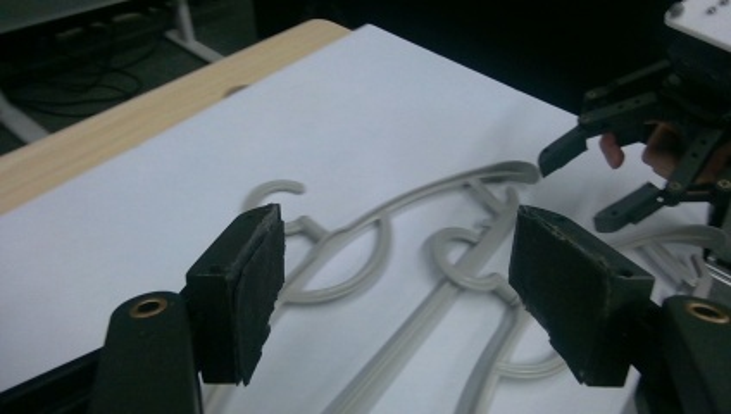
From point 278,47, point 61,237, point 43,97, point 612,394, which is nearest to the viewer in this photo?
point 612,394

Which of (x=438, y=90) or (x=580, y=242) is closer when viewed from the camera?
(x=580, y=242)

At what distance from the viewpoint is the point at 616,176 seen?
412mm

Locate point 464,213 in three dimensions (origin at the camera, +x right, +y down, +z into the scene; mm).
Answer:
(95, 7, 351)

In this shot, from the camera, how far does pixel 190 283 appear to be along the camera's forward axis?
0.068 metres

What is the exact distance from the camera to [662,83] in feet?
0.830

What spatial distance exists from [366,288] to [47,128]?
158.1cm

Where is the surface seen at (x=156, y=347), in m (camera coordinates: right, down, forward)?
(-0.032, 0.022, 0.057)

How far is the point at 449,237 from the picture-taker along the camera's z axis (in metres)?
0.324

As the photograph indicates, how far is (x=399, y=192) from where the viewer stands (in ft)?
1.181

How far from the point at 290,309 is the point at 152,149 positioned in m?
0.218

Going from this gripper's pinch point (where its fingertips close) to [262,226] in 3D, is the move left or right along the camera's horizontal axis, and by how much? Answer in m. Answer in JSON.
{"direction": "left", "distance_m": 0.035}

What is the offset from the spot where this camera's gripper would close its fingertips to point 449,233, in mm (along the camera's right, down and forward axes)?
(64, 17, 213)

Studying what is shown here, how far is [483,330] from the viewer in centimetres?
27.9

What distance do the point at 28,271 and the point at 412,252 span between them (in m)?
0.289

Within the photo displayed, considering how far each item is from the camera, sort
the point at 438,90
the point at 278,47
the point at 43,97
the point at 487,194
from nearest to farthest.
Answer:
the point at 487,194 < the point at 438,90 < the point at 278,47 < the point at 43,97

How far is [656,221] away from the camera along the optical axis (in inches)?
14.69

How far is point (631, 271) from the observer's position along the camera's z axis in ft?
0.227

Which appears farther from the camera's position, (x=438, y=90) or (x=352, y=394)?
(x=438, y=90)

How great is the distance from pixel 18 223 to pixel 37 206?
1.8cm

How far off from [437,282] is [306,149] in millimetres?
188

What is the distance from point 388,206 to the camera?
33.9 centimetres

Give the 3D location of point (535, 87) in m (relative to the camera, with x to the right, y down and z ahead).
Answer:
(0.273, -0.189, 0.591)

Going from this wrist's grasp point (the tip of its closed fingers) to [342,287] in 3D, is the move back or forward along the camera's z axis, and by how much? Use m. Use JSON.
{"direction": "forward", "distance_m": 0.168}

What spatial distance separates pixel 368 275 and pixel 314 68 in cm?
30.8

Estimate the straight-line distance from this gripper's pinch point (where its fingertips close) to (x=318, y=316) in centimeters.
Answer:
18.0

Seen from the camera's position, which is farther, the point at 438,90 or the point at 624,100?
the point at 438,90
